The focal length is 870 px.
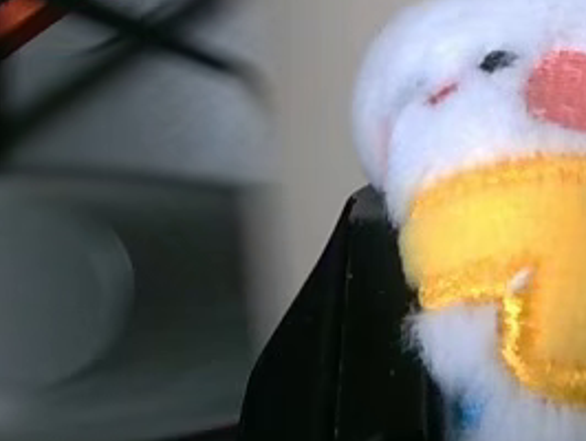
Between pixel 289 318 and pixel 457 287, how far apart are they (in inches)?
0.58

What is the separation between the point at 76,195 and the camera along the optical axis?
0.299 meters

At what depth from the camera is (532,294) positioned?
0.206ft

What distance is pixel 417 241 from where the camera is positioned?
70 mm

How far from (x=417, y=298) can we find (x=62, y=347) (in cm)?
23.7

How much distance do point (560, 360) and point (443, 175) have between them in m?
0.017

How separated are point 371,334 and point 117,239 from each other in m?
0.241

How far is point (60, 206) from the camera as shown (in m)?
0.294

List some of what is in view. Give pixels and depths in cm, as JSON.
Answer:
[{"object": "plush charm", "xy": [543, 226], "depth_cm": 6.4}]

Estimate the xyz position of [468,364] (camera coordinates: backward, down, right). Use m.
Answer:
(-0.063, 0.010, 0.013)

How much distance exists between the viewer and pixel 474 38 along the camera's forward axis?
76 mm

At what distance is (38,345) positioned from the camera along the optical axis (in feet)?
0.941

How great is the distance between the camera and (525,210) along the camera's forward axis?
0.065 meters

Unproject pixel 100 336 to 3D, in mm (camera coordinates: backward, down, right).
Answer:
(-296, 36, -60)

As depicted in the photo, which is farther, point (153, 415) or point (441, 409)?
point (153, 415)

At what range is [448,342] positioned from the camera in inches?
2.54
